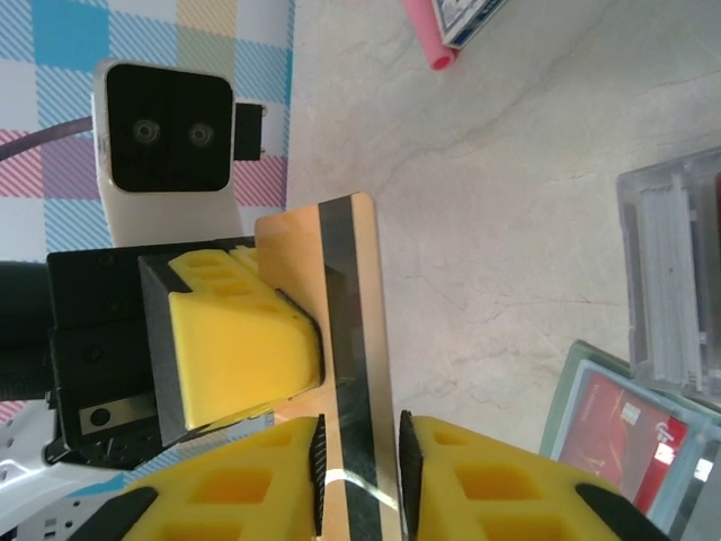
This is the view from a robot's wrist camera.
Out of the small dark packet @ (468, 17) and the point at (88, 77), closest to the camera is the small dark packet @ (468, 17).
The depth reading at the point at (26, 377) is 19.5 cm.
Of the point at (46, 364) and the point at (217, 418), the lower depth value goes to the point at (217, 418).
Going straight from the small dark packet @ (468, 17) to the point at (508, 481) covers 35.4 cm.
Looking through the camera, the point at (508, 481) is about 7.1 cm away.
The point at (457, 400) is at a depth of 38.7 cm.
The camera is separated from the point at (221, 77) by 15.5 cm.
